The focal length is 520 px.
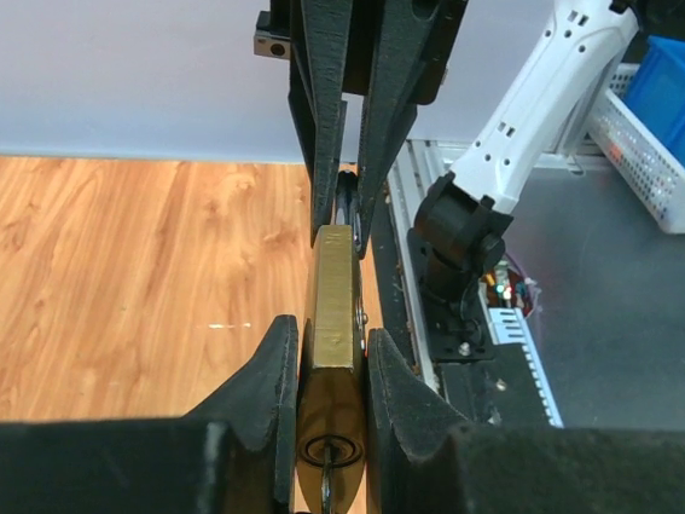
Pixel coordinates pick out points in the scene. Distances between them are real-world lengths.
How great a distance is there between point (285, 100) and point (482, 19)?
293 mm

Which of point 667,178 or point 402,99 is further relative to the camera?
point 667,178

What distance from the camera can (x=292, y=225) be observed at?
667 mm

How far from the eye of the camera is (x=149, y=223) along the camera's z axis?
650 mm

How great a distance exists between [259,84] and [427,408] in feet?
2.387

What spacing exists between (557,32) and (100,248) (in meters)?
0.529

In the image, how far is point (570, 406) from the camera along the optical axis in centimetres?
51.5

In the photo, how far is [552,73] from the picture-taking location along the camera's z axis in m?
0.449

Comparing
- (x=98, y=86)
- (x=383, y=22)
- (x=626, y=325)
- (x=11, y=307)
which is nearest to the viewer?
(x=383, y=22)

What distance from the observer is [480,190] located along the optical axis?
48.8cm

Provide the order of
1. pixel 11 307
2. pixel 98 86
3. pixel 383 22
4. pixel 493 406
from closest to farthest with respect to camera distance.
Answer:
pixel 383 22, pixel 493 406, pixel 11 307, pixel 98 86

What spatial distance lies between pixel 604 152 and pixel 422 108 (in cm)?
30.2

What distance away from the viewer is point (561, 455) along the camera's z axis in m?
0.036

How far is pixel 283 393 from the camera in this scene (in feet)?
0.293

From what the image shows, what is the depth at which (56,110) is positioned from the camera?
0.756 m

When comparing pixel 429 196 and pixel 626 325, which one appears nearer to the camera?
pixel 429 196

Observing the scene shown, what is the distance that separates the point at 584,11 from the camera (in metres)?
0.433

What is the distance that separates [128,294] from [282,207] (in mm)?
224

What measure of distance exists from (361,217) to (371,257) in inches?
18.76

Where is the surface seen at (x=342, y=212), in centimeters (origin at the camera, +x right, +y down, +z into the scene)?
(0.0, -1.4, 16.9)

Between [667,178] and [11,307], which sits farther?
[667,178]

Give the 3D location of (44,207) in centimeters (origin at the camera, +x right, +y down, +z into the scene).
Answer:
(-37.5, -6.2, 65.2)

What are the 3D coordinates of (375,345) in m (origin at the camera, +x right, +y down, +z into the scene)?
(0.007, 0.020, 0.118)
